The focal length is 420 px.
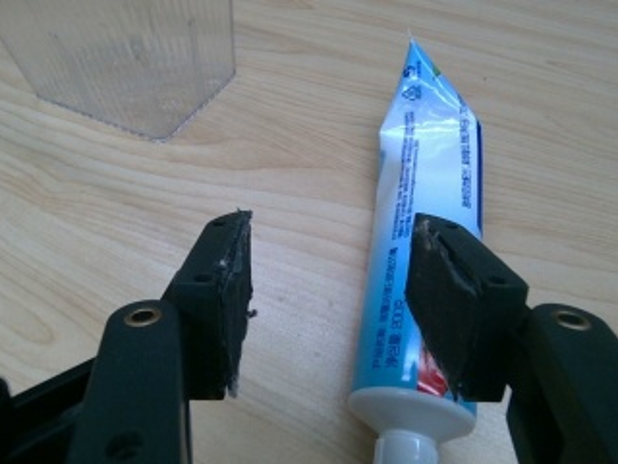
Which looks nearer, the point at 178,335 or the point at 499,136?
the point at 178,335

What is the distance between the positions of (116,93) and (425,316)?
0.191 metres

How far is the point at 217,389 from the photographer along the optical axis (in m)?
0.077

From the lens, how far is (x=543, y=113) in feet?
0.827

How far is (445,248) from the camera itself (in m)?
0.086

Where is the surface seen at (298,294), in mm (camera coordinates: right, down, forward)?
(-4, 26, 174)

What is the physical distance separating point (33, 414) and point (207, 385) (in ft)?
0.090

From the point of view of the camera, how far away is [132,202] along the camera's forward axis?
0.660 feet

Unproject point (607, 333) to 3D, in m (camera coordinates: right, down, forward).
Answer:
(0.046, 0.016, 0.065)

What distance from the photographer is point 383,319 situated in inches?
5.23

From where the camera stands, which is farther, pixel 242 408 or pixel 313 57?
pixel 313 57

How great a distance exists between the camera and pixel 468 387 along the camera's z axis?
77mm

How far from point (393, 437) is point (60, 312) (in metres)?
0.135

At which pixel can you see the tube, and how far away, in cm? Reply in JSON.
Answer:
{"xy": [423, 165], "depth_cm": 17.4}

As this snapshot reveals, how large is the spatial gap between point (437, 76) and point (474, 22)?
156mm

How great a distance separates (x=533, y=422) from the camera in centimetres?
6.6

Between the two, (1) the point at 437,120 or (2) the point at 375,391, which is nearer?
(2) the point at 375,391

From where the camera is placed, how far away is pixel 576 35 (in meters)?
0.308
